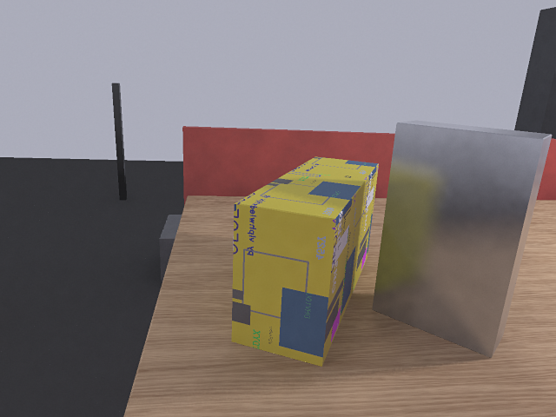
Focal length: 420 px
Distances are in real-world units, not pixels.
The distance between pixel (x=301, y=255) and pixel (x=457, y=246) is 150 mm.
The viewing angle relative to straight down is 73 degrees.
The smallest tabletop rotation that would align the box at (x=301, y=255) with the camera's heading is 19 degrees.
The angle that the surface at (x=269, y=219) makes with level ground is 90 degrees.
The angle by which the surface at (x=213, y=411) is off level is 0 degrees.
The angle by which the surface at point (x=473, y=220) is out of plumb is 0 degrees.
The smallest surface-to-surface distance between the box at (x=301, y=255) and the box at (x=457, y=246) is 26 mm.
